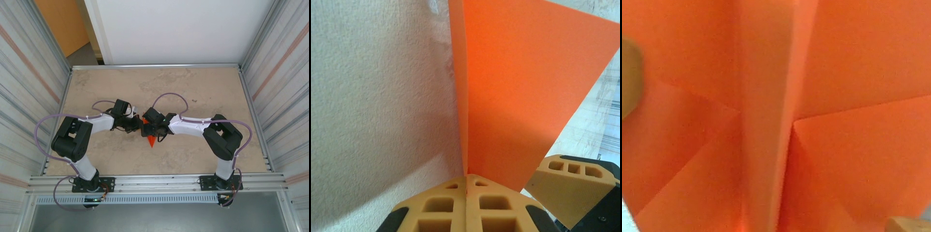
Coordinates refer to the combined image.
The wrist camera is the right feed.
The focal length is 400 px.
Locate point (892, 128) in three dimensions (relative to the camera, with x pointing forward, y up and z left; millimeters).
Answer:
(99, -3, -28)

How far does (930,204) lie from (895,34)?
4.7 cm

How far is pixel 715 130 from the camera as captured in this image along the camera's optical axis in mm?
99

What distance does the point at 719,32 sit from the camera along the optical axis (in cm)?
9.7

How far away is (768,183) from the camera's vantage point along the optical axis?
0.097 metres

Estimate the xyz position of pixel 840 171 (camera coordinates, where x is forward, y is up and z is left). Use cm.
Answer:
(9.7, -1.3, -1.5)

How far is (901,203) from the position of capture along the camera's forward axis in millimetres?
101

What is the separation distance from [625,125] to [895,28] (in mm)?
69

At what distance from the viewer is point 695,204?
0.333 feet

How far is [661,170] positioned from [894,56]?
0.064m

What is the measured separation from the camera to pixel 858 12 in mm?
96

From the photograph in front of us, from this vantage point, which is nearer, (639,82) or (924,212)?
(639,82)

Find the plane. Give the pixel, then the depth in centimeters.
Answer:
(891, 5), 9.7 centimeters

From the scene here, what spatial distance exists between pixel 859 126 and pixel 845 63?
0.61 inches

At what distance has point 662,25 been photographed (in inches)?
3.75

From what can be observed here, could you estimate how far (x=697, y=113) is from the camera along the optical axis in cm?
9.8
